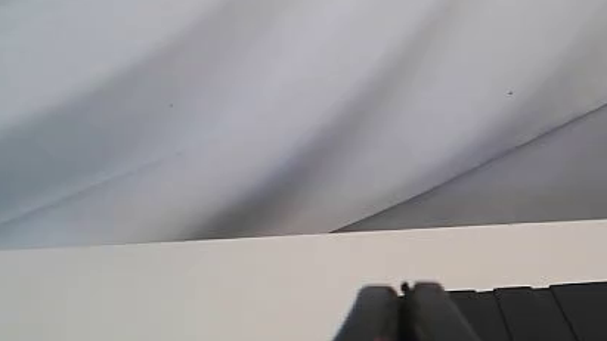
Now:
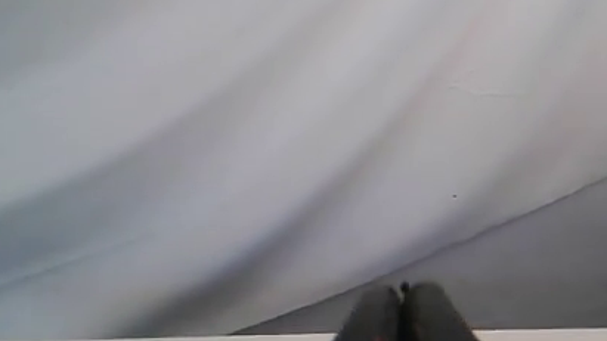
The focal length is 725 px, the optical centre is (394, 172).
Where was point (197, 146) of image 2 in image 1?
[227, 48]
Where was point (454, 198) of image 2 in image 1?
[510, 96]
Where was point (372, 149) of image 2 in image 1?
[418, 44]
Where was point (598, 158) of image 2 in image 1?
out of view
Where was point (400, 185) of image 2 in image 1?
[450, 83]
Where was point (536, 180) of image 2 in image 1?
[603, 72]
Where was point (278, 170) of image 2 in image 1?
[316, 71]
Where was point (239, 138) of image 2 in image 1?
[272, 36]
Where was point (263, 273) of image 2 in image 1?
[306, 187]
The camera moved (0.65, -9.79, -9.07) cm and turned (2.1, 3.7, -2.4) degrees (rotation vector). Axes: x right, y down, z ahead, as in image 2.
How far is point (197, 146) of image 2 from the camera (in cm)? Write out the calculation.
Match in image 1: (227, 48)
Lens distortion: small
With the camera's turn undone = (227, 48) rotated by (-2.1, -3.7, 2.4) degrees = (183, 65)
Disparity in y = 65 − 146 = -81 px
Pixels from centre = 65 − 172 = -107 px
Depth = (focal length × move down − pixels from centre × move ahead) ÷ disparity = (725 × (-9.79) − (-107) × (-9.07)) ÷ (-81) = (-7097.75 − 970.49) ÷ (-81) = -8068.24 ÷ (-81) = 99.6 cm
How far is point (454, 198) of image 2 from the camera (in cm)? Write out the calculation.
Match in image 1: (510, 96)
Lens distortion: small
With the camera's turn undone = (510, 96) rotated by (-2.1, -3.7, 2.4) degrees = (465, 127)
Disparity in y = 127 − 198 = -71 px
Pixels from centre = 127 − 172 = -45 px
Depth = (focal length × move down − pixels from centre × move ahead) ÷ disparity = (725 × (-9.79) − (-45) × (-9.07)) ÷ (-71) = (-7097.75 − 408.15) ÷ (-71) = -7505.9 ÷ (-71) = 105.7 cm
